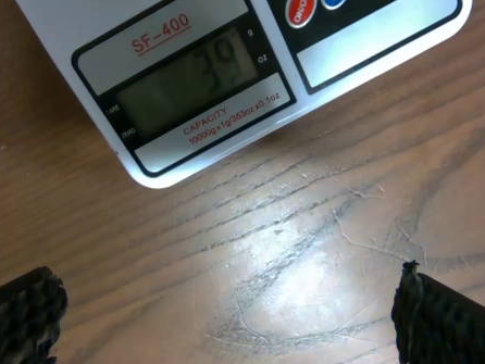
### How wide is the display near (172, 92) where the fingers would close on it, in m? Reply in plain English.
The true width of the display near (172, 92) is 0.021 metres.

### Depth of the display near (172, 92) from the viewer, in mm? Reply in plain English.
The display near (172, 92) is at a depth of 135 millimetres.

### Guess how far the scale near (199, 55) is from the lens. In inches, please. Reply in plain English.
Seen from the camera, the scale near (199, 55) lies at a depth of 5.2 inches.

